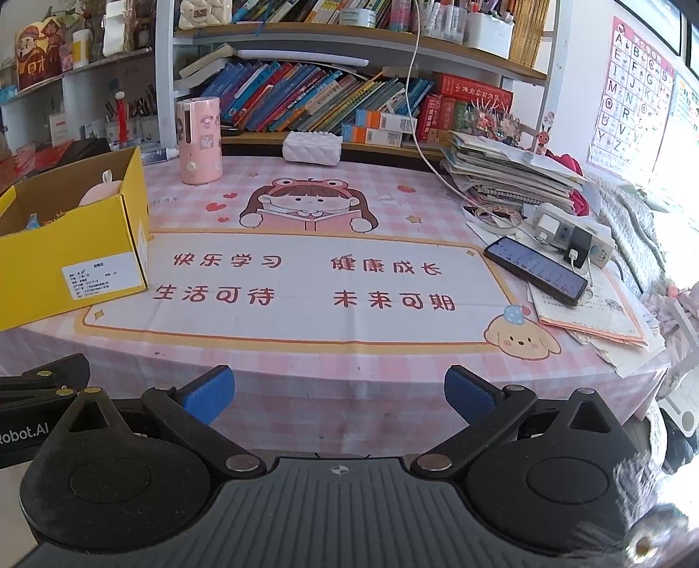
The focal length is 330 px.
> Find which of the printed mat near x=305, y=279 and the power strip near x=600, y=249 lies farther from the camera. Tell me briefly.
the power strip
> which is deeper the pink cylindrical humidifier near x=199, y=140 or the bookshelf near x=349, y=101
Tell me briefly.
The bookshelf sits farther back.
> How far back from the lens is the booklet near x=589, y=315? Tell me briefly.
It's 33.9 cm away.
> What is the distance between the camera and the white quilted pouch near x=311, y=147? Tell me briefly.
The camera is 62.9 cm from the white quilted pouch near x=311, y=147.
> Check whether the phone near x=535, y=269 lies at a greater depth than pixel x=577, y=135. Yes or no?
no
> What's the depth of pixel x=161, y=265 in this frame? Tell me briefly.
It's 35.1 cm away.
